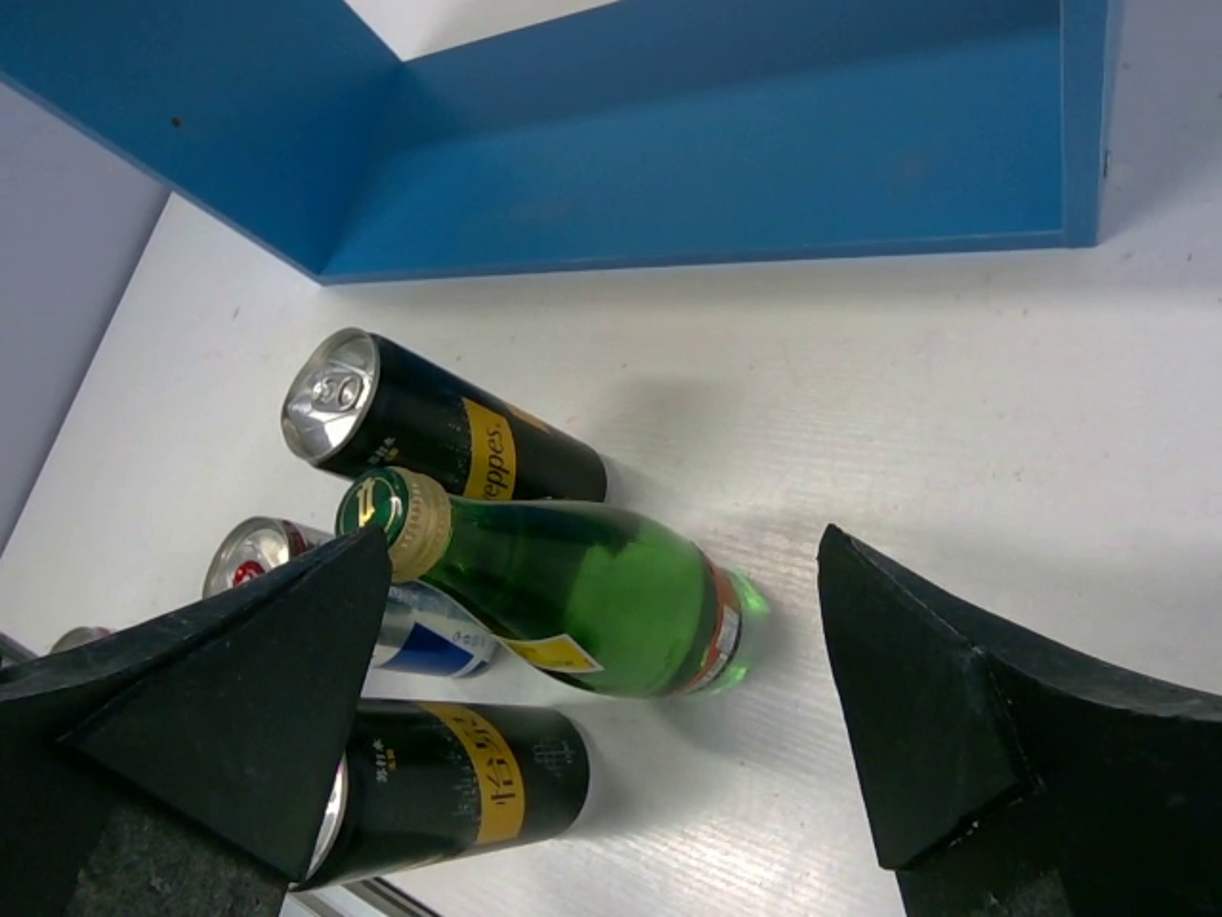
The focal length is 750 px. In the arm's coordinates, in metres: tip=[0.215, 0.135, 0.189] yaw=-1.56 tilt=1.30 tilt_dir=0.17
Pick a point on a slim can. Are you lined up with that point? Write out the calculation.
Slim can: at (430, 635)
Spot straight below the gripper: (852, 654)
Error right in the image ~ -0.174 m
Error up in the image ~ 0.013 m
Image right, in the arm's axes = (cos(yaw), sin(yaw)) = (cos(-1.56), sin(-1.56)) = (0.011, -1.000)
Image up, in the arm's axes = (-sin(yaw), cos(yaw)) = (1.000, 0.011)
Move = error right * image right + error up * image up = -0.174 * (0.011, -1.000) + 0.013 * (1.000, 0.011) = (0.011, 0.174) m
Target = tip + move = (0.215, 0.135) + (0.011, 0.174) = (0.226, 0.309) m
Distance to move = sqrt(0.011**2 + 0.174**2) = 0.174 m
Lined up (within 0.02 m)? 0.174 >= 0.02, so no
